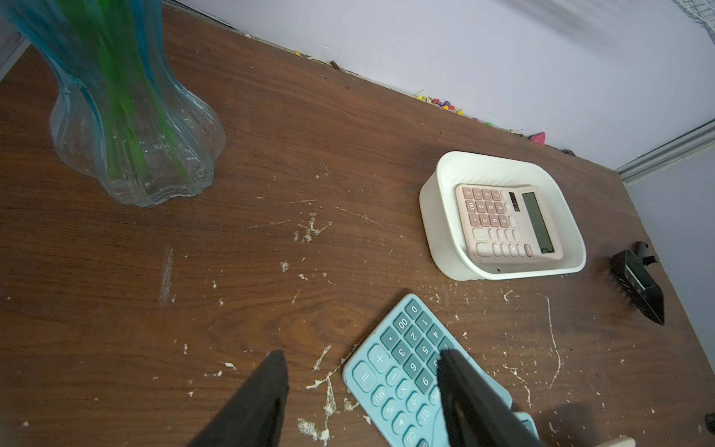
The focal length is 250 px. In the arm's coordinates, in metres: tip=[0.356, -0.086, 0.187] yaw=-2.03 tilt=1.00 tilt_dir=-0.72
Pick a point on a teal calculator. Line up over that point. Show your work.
Teal calculator: pixel (391, 368)
Spot straight below the gripper: (293, 360)
Gap right in the image ≈ 0.093 m
Gap up in the image ≈ -0.008 m
Image right, in the arm's axes = (cos(yaw), sin(yaw)) = (cos(-2.03), sin(-2.03)) = (-0.443, -0.896)
Image up, in the arm's axes = (-sin(yaw), cos(yaw)) = (0.896, -0.443)
Move = gap right × image right + gap up × image up = 0.093 × (-0.443, -0.896) + (-0.008) × (0.896, -0.443) = (-0.048, -0.080) m
Goal = tip + move = (0.356, -0.086) + (-0.048, -0.080) = (0.308, -0.166) m
Distance to move = √((-0.048)² + (-0.080)²) = 0.093 m
Lined up already (within 0.02 m)? 0.093 ≥ 0.02, so no
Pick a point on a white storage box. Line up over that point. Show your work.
White storage box: pixel (460, 166)
Spot straight below the gripper: (293, 360)
Gap right in the image ≈ 0.199 m
Gap up in the image ≈ 0.229 m
Image right, in the arm's axes = (cos(yaw), sin(yaw)) = (cos(-2.03), sin(-2.03)) = (-0.443, -0.896)
Image up, in the arm's axes = (-sin(yaw), cos(yaw)) = (0.896, -0.443)
Move = gap right × image right + gap up × image up = 0.199 × (-0.443, -0.896) + 0.229 × (0.896, -0.443) = (0.117, -0.280) m
Goal = tip + move = (0.356, -0.086) + (0.117, -0.280) = (0.473, -0.366) m
Distance to move = √(0.117² + (-0.280)²) = 0.303 m
Lined up already (within 0.02 m)? 0.303 ≥ 0.02, so no
